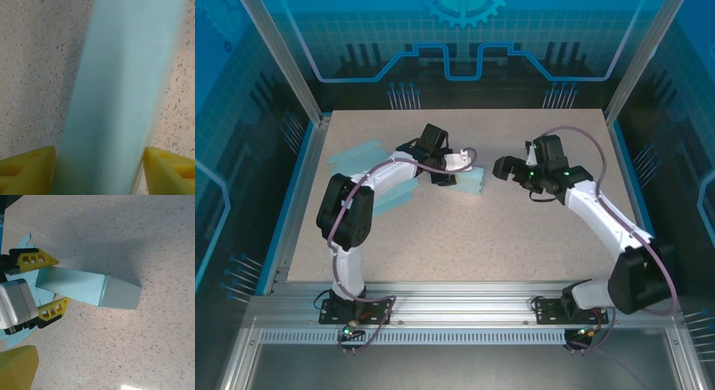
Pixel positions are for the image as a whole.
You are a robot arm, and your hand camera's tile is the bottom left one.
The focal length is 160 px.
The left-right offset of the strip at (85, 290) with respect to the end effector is 3.9 centimeters to the left.
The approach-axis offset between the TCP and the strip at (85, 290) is 11.8 centimeters.
